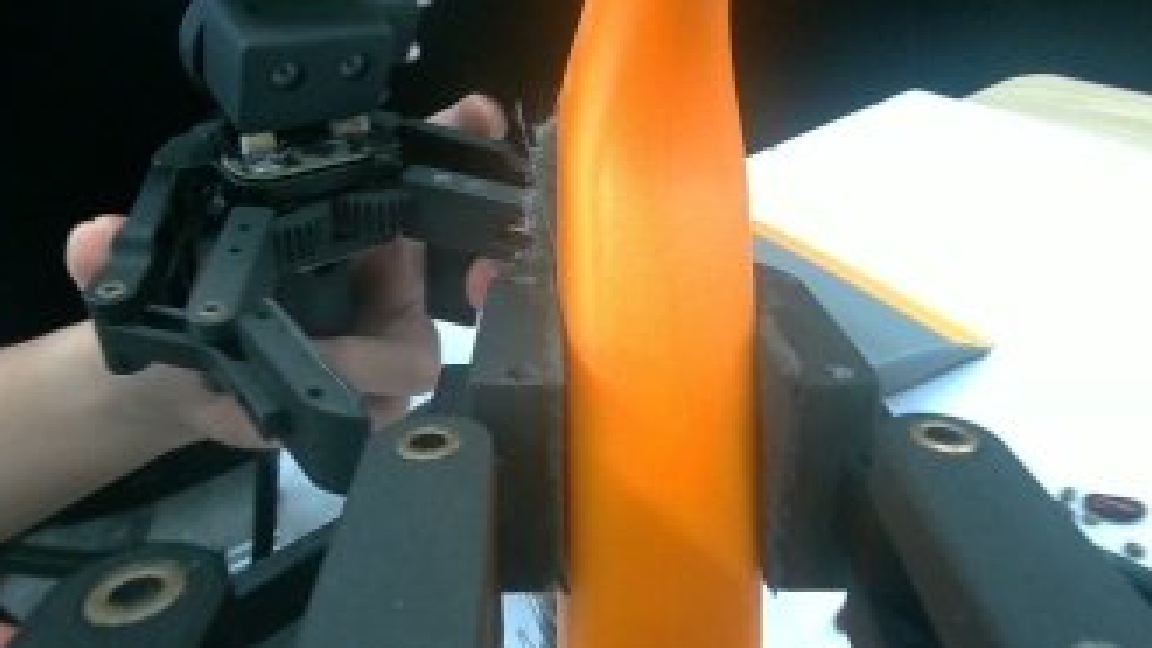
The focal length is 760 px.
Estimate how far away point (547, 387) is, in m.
0.08
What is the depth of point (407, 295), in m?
0.26
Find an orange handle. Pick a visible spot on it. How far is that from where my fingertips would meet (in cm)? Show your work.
Where the fingertips would meet: pixel (643, 391), depth ≈ 11.2 cm
Orange handle: pixel (660, 614), depth ≈ 8.2 cm
Forward = object depth − fingertip depth = 8.2 − 11.2 = -3.0 cm
Right of the fingertips ≈ -0.1 cm
Down from the fingertips ≈ 2.2 cm
Straight-line distance = √(forward² + right² + down²) = √((-3.0)² + (-0.1)² + 2.2²) = 3.7 cm
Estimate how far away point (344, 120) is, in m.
0.23
